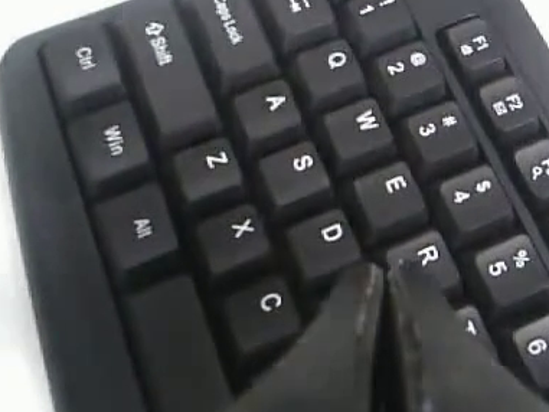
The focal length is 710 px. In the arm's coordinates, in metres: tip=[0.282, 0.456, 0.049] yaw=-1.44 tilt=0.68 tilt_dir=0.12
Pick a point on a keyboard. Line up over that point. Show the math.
Keyboard: pixel (342, 98)
Where the gripper would land: (372, 363)
Gap right in the image ≈ -0.010 m
Gap up in the image ≈ 0.065 m
Image right, in the arm's axes = (cos(yaw), sin(yaw)) = (cos(-1.44), sin(-1.44)) = (0.130, -0.991)
Image up, in the arm's axes = (-sin(yaw), cos(yaw)) = (0.991, 0.130)
Move = gap right × image right + gap up × image up = -0.010 × (0.130, -0.991) + 0.065 × (0.991, 0.130) = (0.063, 0.018) m
New position = tip + move = (0.282, 0.456) + (0.063, 0.018) = (0.345, 0.474) m
Length of the move = √(0.063² + 0.018²) = 0.066 m
Lined up already (within 0.02 m)? 0.066 ≥ 0.02, so no
